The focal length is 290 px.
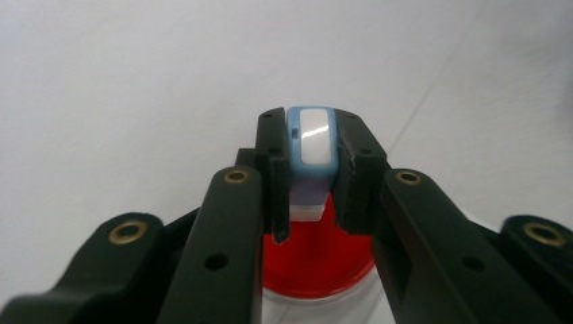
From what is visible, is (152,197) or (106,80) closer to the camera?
(152,197)

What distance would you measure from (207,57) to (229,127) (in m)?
0.058

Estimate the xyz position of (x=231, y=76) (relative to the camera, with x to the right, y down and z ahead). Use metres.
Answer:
(-0.035, -0.054, 0.185)

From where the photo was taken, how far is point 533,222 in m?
0.064

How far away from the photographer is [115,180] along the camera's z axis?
0.151 m

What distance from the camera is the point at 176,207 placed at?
0.146 m

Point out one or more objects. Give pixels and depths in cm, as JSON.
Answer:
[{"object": "shallow round red dish", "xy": [318, 265], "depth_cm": 12.2}, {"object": "small blue-and-white stamp", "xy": [308, 143], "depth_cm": 9.5}]

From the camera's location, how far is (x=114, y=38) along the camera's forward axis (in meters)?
0.198

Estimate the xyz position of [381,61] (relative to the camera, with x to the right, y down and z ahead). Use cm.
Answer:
(6.3, -6.7, 19.5)

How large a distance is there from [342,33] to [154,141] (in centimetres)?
14.5

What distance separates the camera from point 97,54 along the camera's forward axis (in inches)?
7.51

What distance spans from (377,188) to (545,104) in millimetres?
173

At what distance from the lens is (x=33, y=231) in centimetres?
13.8

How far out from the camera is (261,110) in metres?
0.174

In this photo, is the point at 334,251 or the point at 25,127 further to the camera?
the point at 25,127

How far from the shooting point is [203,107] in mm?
174

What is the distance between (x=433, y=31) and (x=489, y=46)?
0.040 meters

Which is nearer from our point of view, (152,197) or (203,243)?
(203,243)
